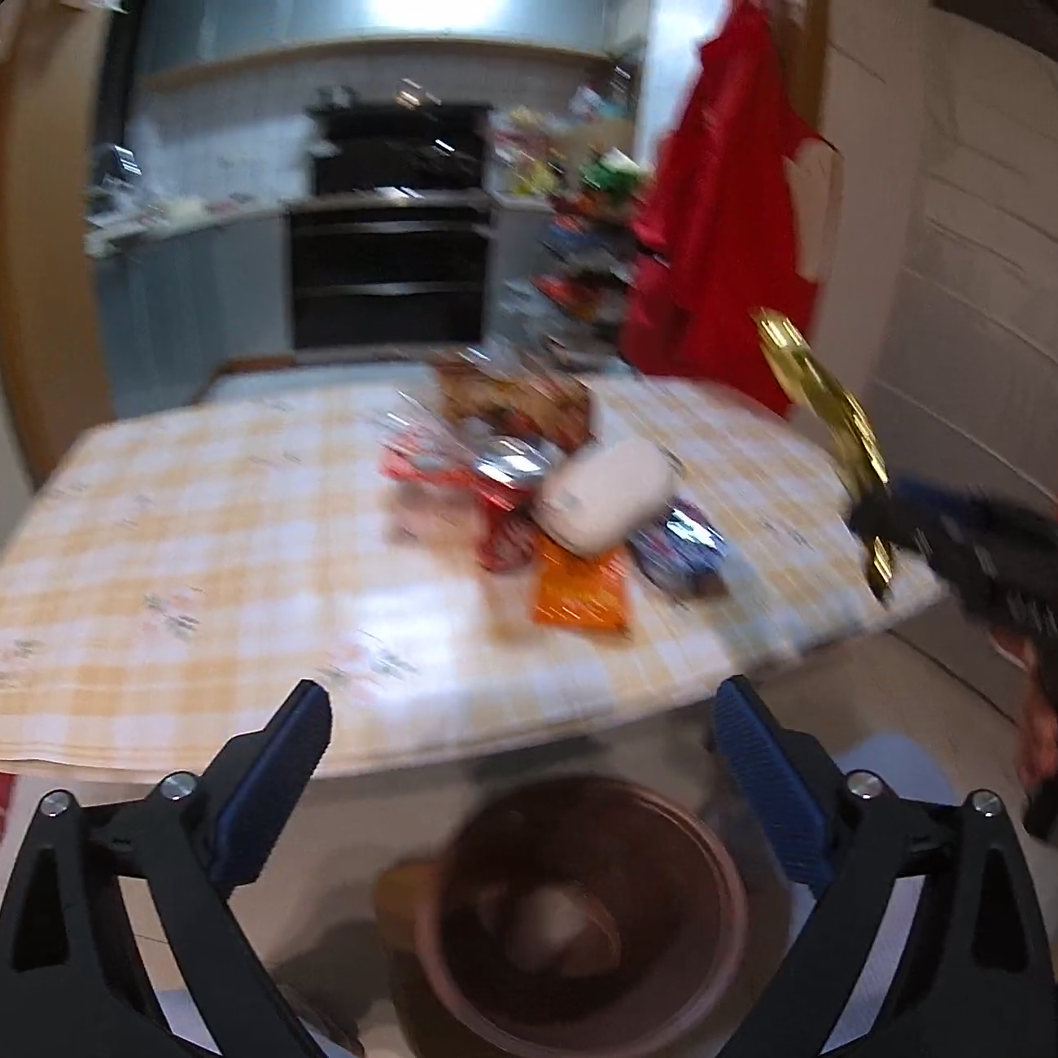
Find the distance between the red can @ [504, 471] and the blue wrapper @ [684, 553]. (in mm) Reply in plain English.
~180 millimeters
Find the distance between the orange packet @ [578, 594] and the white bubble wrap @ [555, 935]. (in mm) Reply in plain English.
~400 millimeters
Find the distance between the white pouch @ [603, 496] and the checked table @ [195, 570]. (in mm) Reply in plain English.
~374 millimeters
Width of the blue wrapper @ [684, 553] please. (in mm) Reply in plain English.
roughly 94 millimeters
